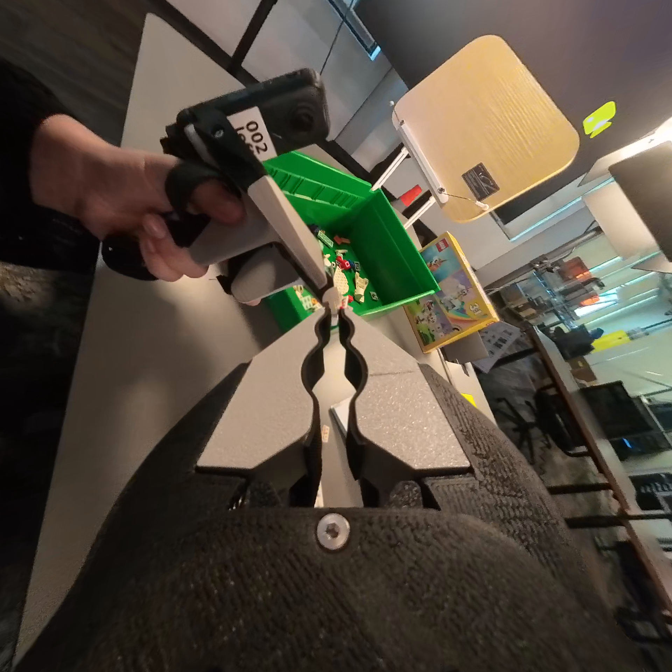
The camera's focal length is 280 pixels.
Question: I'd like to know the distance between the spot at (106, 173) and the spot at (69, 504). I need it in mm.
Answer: 193 mm

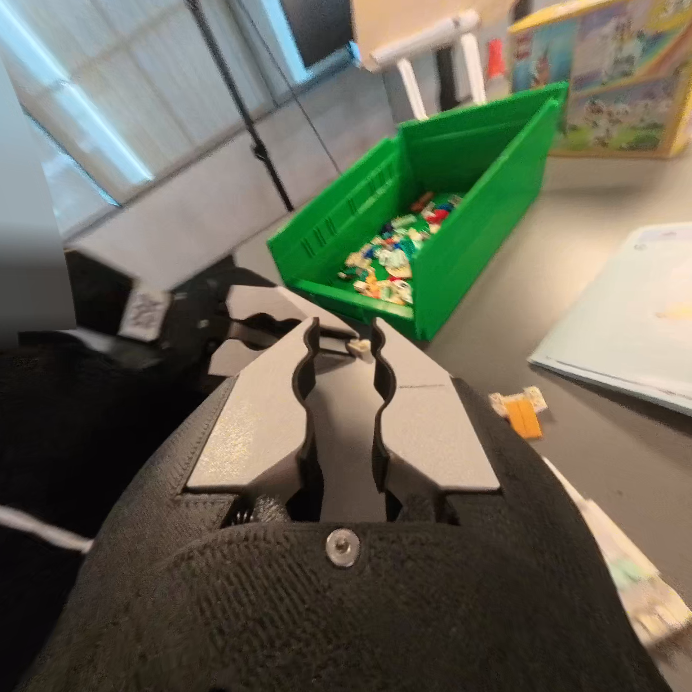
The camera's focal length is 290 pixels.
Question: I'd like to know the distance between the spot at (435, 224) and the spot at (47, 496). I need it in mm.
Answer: 453 mm

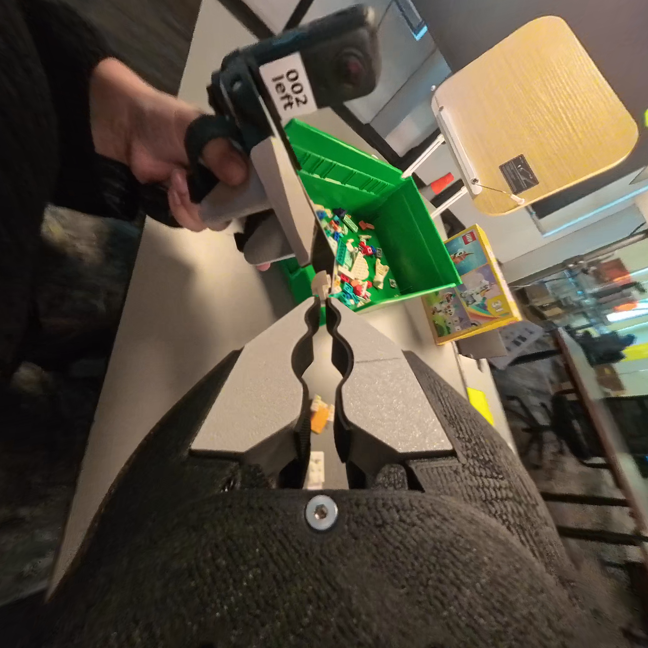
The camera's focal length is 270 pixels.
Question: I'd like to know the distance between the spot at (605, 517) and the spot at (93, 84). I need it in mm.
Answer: 5979 mm

